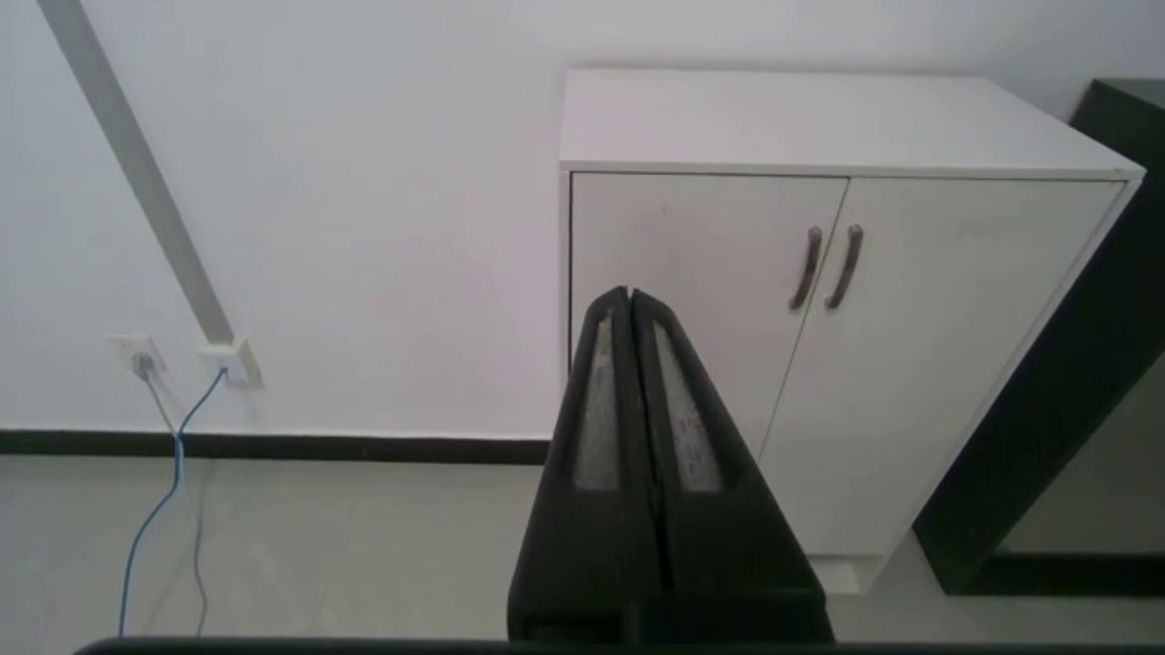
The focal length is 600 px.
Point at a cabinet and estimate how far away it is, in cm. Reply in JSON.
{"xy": [692, 273], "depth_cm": 59.1}
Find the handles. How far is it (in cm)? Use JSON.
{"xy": [810, 268], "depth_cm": 58.5}
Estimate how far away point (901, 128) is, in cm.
59.1
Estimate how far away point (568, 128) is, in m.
0.562
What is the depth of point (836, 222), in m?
0.559
